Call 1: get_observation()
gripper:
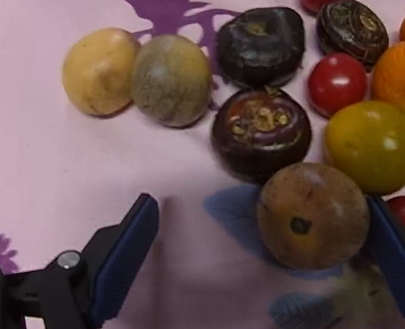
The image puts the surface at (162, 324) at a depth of 4.7 in.
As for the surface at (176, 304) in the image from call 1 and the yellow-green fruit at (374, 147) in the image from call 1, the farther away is the surface at (176, 304) in the image from call 1.
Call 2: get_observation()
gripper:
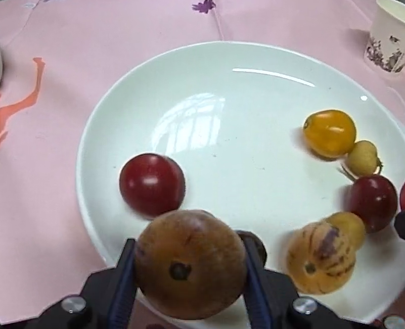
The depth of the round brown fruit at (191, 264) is 3.7 in.
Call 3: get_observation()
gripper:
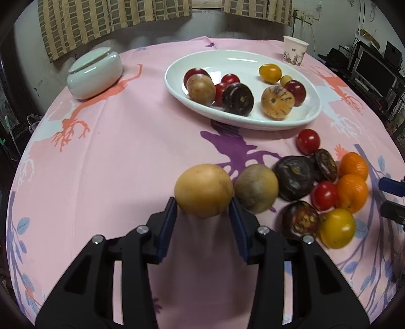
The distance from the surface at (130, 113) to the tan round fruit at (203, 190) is 6.5 in.
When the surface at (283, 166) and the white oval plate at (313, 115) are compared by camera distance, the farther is the white oval plate at (313, 115).
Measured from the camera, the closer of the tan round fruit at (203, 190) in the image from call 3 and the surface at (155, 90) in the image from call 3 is the tan round fruit at (203, 190) in the image from call 3.
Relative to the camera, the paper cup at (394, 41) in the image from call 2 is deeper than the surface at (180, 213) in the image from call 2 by 7.0 in.
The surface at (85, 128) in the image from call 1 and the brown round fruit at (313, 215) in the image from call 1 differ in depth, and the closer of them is the brown round fruit at (313, 215) in the image from call 1.
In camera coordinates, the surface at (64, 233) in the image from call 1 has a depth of 5.5 in.
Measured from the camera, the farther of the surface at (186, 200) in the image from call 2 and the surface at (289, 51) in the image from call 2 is the surface at (289, 51) in the image from call 2.
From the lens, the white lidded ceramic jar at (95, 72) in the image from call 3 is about 8.4 in away.
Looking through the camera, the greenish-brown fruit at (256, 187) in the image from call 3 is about 4.3 in away.
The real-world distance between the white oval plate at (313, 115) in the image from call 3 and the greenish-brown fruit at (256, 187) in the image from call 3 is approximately 5.3 in.
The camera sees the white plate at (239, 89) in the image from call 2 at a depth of 10.7 in.
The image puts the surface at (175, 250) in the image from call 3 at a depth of 4.4 in.
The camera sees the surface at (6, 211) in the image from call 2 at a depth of 7.4 in.
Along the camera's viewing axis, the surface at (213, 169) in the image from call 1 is 5.6 in out.
